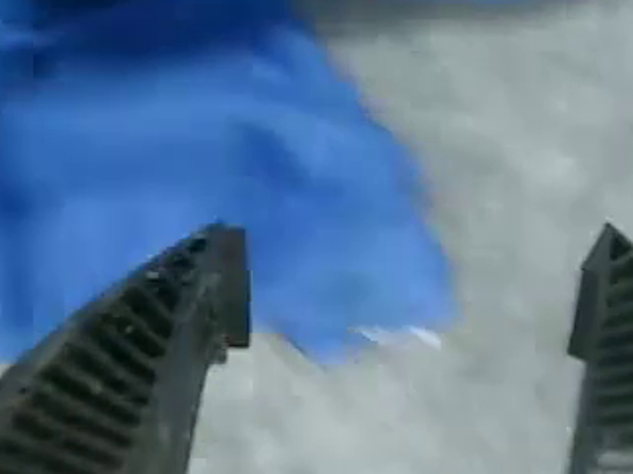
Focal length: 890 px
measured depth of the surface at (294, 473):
262 mm
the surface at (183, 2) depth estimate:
212 mm
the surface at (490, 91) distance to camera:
236 mm
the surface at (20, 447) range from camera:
92 mm
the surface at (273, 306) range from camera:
236 mm
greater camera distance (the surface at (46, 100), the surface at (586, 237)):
the surface at (586, 237)
